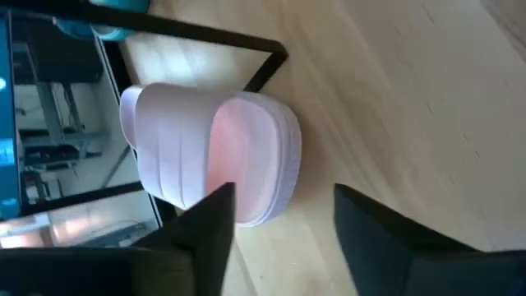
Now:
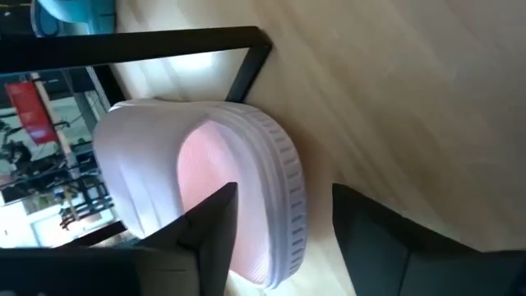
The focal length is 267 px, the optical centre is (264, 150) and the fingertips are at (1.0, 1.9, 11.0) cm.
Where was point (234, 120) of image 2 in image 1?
[258, 99]
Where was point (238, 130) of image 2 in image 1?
[262, 105]
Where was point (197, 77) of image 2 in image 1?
[215, 76]
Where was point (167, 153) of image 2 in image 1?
[204, 118]
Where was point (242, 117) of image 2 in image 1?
[264, 98]
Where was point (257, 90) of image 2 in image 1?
[270, 85]
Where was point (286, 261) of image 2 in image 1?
[280, 201]
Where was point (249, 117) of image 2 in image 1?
[269, 99]
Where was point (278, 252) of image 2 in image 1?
[277, 193]
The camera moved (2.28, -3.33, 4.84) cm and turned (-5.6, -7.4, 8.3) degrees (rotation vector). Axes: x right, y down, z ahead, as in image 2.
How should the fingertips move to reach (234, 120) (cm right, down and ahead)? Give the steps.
In image 1: (258, 99)
Lens distortion: small
Without the rotation = (258, 99) rotated by (5.6, 7.4, -8.3) degrees = (283, 70)
Parallax in y = 70 - 120 = -50 px
Pixels from centre = 70 - 150 = -80 px
Depth = (focal length · move down - pixels from centre · move ahead) / parallax = (267 · (-3.33) - (-80) · 4.84) / (-50) = (-889.11 - (-387.2)) / (-50) = -501.91 / (-50) = 10.0 cm
Right of the camera = (x - centre x) · depth / focal length = (234 - 264) · 10.0 / 267 = -1.1 cm
Down from the camera = (y - centre y) · depth / focal length = (120 - 150) · 10.0 / 267 = -1.1 cm
Offset = (right, down, depth) - fingertips = (-1.1, -1.1, 10.0) - (1.0, 1.9, 11.0) = (-2.1, -3.0, -1.0) cm
Between the fingers? no
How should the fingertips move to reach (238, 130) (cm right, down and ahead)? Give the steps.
In image 1: (262, 105)
Lens distortion: small
Without the rotation = (262, 105) rotated by (5.6, 7.4, -8.3) degrees = (288, 76)
Parallax in y = 76 - 130 = -54 px
Pixels from centre = 76 - 150 = -74 px
Depth = (focal length · move down - pixels from centre · move ahead) / parallax = (267 · (-3.33) - (-74) · 4.84) / (-54) = (-889.11 - (-358.16)) / (-54) = -530.95 / (-54) = 9.8 cm
Right of the camera = (x - centre x) · depth / focal length = (238 - 264) · 9.8 / 267 = -1.0 cm
Down from the camera = (y - centre y) · depth / focal length = (130 - 150) · 9.8 / 267 = -0.7 cm
Offset = (right, down, depth) - fingertips = (-1.0, -0.7, 9.8) - (1.0, 1.9, 11.0) = (-2.0, -2.6, -1.2) cm
Between the fingers? no
